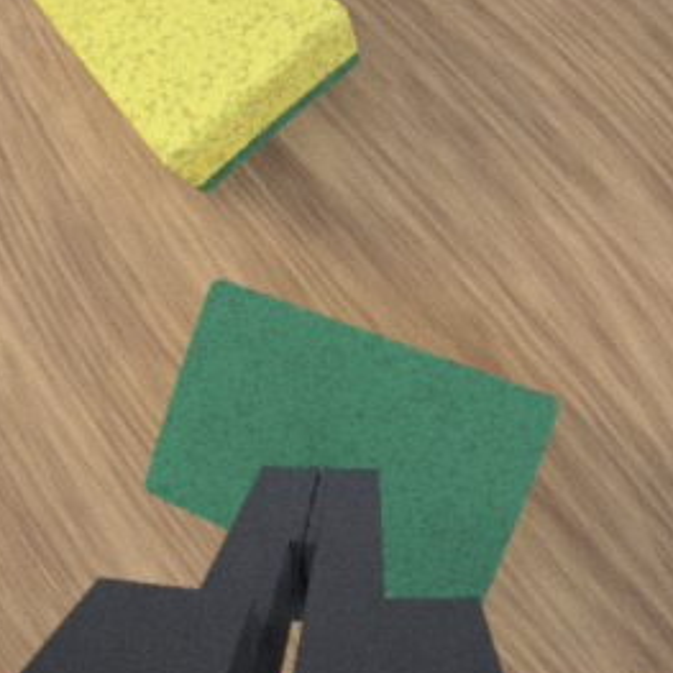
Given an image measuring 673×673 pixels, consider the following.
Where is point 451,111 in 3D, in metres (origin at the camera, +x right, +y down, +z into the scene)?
(0.035, -0.070, 0.176)

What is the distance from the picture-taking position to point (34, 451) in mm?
194

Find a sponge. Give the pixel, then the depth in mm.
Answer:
[354,415], 141 mm

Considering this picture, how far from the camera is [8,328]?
0.200 metres

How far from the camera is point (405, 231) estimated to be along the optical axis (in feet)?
0.579

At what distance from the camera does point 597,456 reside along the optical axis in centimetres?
16.2

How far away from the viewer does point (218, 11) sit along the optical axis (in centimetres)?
16.1

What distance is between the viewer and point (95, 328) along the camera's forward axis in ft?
0.632

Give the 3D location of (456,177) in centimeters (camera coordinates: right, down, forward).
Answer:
(3.6, -4.8, 17.5)

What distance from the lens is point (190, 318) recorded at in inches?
7.34

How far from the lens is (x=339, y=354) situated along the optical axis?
0.143m
